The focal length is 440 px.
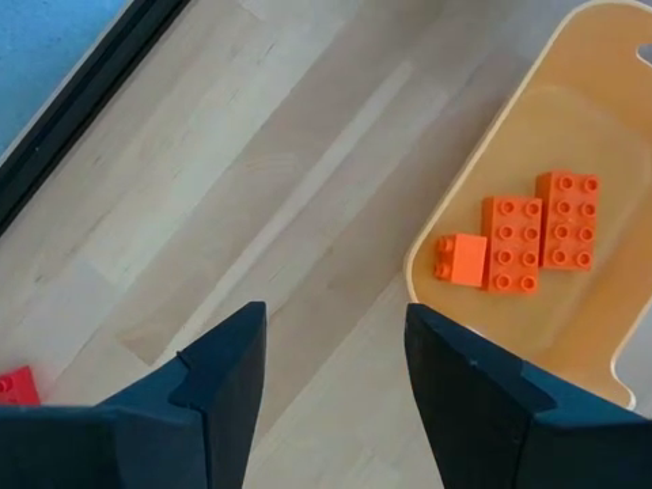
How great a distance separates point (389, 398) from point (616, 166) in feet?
0.752

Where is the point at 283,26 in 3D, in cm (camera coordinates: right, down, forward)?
(-3.2, -15.9, 31.9)

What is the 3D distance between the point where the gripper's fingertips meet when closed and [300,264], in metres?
0.206

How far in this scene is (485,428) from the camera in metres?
0.070

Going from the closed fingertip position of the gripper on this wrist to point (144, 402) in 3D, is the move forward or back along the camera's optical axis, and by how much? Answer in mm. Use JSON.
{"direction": "back", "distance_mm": 51}

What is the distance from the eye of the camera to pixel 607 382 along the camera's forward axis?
0.860ft

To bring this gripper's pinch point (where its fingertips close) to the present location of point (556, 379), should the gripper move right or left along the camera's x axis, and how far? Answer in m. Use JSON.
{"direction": "right", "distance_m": 0.033}

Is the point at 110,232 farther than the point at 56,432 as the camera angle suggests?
Yes

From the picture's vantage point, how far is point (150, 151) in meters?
0.312

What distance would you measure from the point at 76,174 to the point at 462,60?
0.293 m

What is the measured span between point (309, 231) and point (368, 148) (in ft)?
0.241

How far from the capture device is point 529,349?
0.312 m

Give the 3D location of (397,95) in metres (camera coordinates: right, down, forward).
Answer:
(0.051, -0.107, 0.321)

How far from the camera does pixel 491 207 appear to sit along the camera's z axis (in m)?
0.303

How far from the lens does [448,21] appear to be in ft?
1.066

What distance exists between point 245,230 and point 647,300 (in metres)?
0.256

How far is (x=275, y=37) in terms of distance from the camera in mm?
319

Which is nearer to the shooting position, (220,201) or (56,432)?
(56,432)

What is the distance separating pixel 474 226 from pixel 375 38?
15.3 cm

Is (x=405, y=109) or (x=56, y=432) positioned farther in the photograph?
(x=405, y=109)

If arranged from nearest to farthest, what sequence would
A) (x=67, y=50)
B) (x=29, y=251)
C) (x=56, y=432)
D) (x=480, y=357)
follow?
(x=56, y=432) < (x=480, y=357) < (x=29, y=251) < (x=67, y=50)

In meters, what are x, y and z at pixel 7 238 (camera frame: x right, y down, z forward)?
(-0.234, -0.005, 0.305)

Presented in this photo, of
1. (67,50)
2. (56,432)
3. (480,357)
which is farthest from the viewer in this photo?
(67,50)

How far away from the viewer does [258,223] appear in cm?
31.4

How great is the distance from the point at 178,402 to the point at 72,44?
1.347 m

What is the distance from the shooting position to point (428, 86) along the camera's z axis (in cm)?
32.3

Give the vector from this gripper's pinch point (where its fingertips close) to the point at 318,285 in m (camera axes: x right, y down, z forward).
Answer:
(-0.009, 0.009, 0.205)
